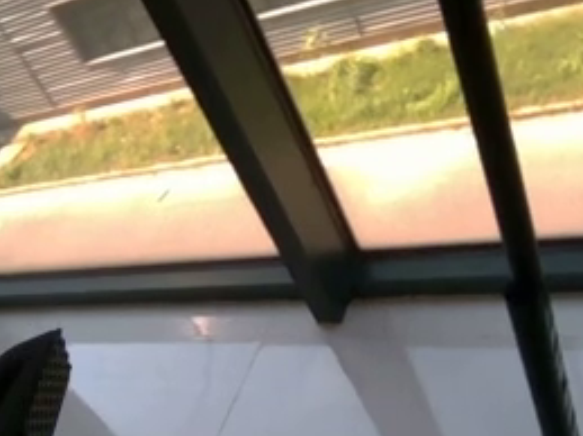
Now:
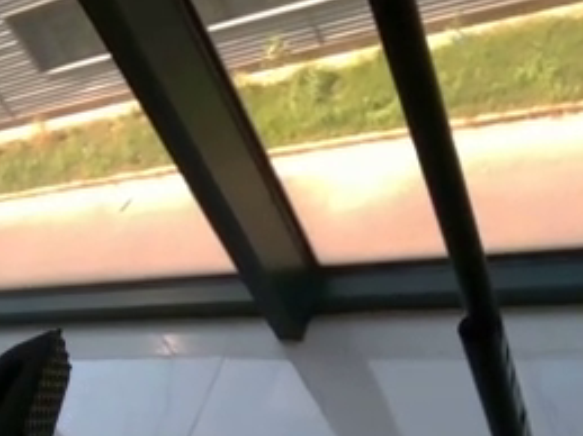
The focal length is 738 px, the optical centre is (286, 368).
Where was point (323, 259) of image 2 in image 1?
[363, 243]
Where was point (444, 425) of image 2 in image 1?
[478, 417]
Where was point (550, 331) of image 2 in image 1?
out of view
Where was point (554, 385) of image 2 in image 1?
out of view
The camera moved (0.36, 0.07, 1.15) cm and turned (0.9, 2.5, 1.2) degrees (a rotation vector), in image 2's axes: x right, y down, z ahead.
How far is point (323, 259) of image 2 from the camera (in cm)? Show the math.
Match in image 1: (363, 243)
Lens distortion: small
Corrected for the turn = (363, 243) rotated by (-0.9, -2.5, -1.2) degrees = (328, 254)
Parallax in x = 328 - 323 = 5 px, too small to triangulate
Depth ≈ 122.1 cm
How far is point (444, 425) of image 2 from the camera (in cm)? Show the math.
Match in image 1: (478, 417)
Lens distortion: small
Corrected for the turn = (478, 417) rotated by (-0.9, -2.5, -1.2) degrees = (445, 424)
Parallax in x = 445 - 444 = 1 px, too small to triangulate
Depth ≈ 98.4 cm
